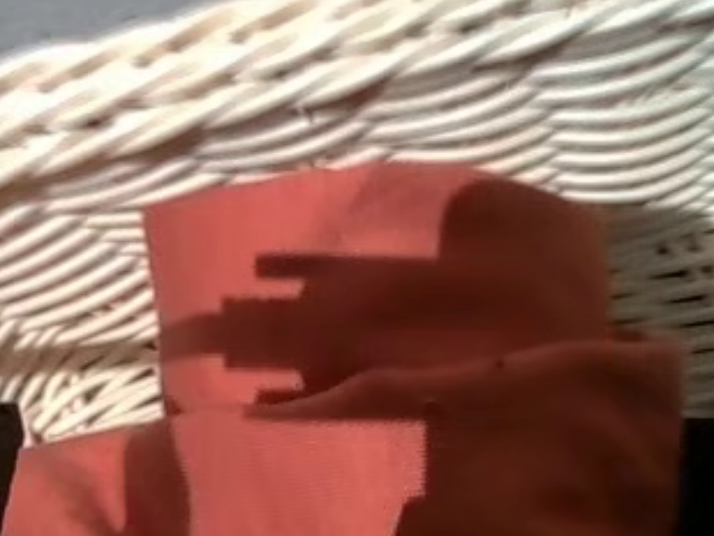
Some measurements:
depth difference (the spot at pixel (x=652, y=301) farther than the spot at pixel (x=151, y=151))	3.2 centimetres
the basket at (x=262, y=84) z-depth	13.1 centimetres
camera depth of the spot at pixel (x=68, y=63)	13.2 centimetres
